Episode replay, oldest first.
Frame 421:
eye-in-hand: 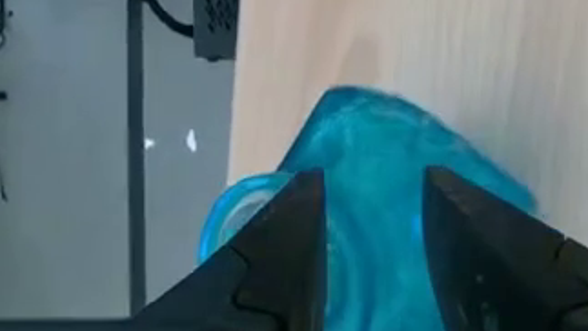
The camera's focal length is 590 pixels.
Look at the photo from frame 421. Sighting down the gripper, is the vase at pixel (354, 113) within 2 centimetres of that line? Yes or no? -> Yes
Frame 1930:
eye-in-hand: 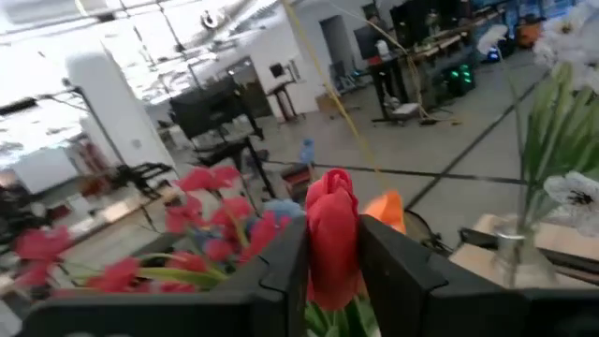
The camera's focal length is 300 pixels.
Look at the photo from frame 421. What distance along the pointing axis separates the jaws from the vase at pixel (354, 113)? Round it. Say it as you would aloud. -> Five centimetres
